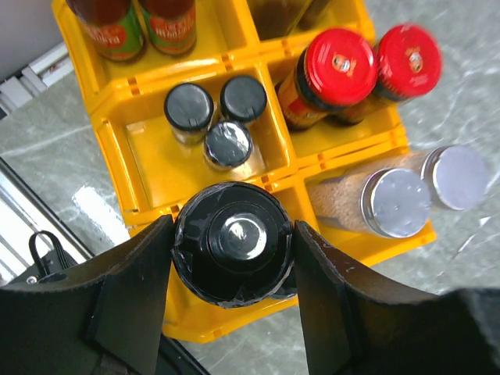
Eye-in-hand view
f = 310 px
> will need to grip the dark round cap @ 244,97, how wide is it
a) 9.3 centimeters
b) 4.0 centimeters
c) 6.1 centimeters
b) 4.0 centimeters
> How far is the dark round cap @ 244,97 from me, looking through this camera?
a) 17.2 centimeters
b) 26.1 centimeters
b) 26.1 centimeters
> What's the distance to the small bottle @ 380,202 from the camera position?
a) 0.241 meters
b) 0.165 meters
a) 0.241 meters
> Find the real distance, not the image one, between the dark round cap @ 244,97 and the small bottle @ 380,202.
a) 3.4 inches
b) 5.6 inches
b) 5.6 inches
